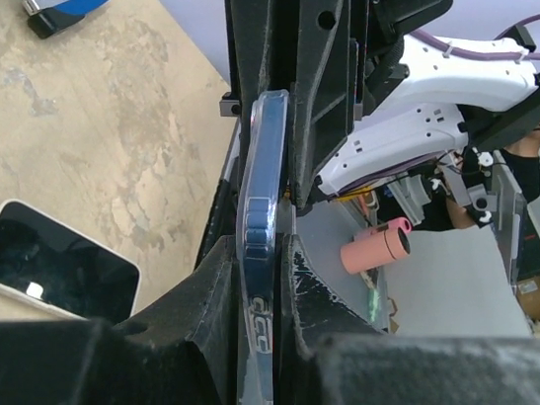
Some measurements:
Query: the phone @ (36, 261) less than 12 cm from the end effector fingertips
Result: No
